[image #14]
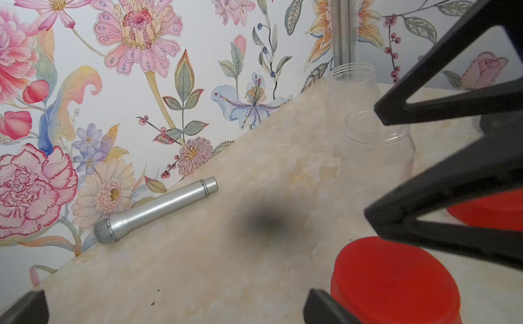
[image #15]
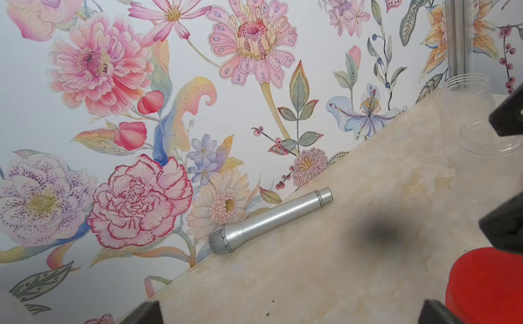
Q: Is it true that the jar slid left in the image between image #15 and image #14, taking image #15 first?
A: yes
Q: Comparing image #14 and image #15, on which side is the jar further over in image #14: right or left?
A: left
